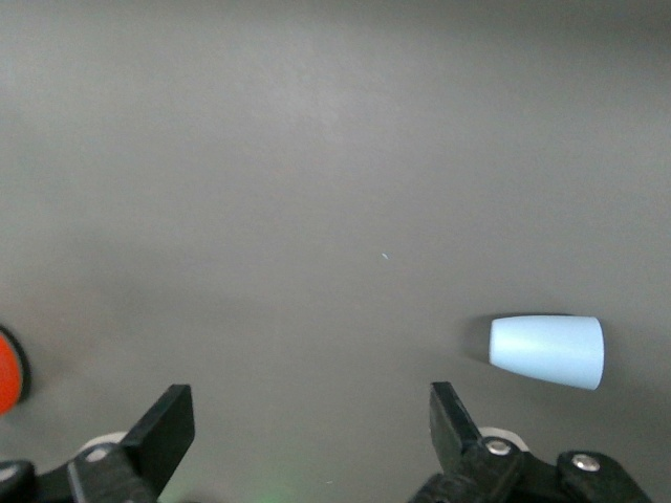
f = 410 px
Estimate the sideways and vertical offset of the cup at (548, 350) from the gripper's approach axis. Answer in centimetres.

It's 23.2 cm to the right and 6.0 cm down in the gripper's frame.

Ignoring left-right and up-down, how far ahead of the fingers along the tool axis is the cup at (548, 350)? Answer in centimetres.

I'd say 25.8 cm.

